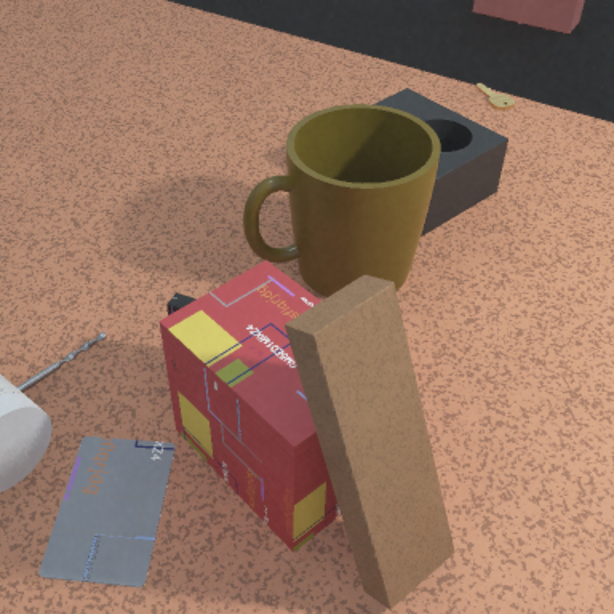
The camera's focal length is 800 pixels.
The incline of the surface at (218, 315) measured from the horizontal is 0 deg.
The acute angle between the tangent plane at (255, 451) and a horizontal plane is 90 deg.
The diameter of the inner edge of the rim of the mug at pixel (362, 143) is 83 millimeters.
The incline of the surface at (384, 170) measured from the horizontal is 85 deg.
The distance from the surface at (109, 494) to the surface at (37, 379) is 96 millimeters.
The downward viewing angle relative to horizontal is 44 deg.
